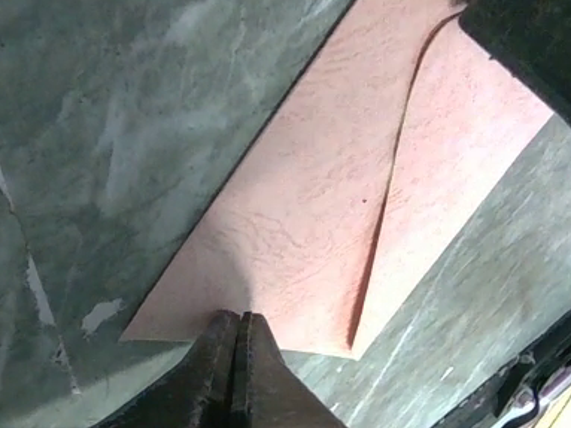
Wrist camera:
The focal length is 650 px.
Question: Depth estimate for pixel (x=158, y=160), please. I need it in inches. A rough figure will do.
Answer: 4 in.

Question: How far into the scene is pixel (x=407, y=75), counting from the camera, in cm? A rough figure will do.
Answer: 14 cm.

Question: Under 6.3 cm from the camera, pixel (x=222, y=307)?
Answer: No.

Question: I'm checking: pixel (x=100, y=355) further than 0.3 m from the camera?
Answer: No.

